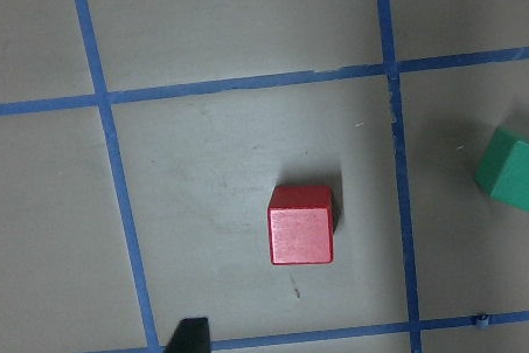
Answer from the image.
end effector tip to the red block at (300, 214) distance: 25.6 centimeters.
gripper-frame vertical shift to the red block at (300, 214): Down 3.4 centimeters.
